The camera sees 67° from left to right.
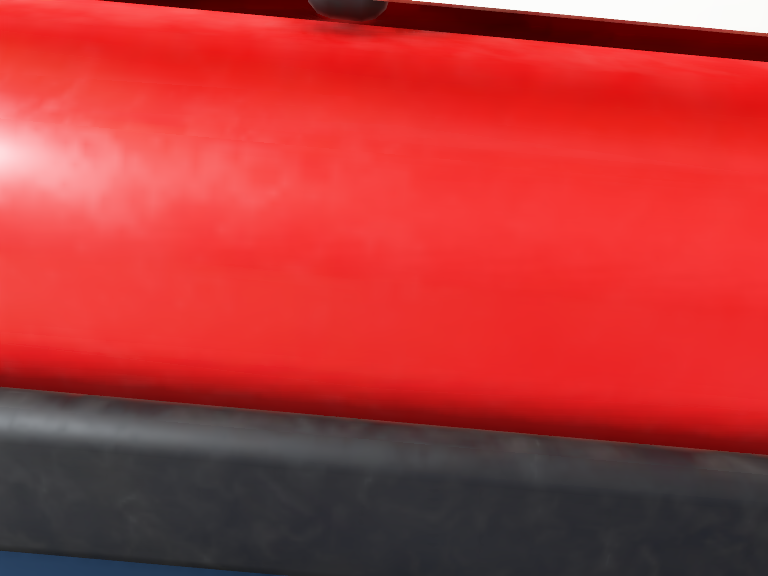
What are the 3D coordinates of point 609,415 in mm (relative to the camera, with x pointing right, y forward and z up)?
(171, 442, -97)

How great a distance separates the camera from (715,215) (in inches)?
15.72

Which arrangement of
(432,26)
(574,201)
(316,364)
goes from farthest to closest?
(432,26) > (316,364) > (574,201)

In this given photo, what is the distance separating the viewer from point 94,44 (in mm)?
427

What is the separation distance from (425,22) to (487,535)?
1.594 ft

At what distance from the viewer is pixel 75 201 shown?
1.311ft

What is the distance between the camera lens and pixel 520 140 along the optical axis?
0.406 meters

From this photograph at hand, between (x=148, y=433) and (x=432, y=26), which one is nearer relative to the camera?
(x=148, y=433)

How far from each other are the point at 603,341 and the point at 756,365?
112 millimetres

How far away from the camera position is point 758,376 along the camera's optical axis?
41.9 centimetres

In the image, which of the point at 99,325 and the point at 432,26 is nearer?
the point at 99,325

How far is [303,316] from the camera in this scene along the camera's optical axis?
0.413 metres

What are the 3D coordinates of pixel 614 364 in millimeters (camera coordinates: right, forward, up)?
(166, 419, -55)

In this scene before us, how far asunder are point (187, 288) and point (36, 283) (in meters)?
0.107

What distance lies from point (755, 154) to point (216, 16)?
434mm

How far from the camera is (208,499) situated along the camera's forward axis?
1.377ft

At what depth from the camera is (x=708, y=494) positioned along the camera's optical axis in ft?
1.343

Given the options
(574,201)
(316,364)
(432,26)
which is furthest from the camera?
(432,26)

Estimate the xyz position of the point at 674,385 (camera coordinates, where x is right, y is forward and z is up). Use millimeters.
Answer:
(211, 423, -71)

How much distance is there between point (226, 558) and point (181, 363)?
0.495 ft

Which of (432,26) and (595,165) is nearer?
(595,165)

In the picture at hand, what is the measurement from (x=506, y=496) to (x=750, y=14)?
333 millimetres

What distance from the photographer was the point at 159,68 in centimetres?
42.0
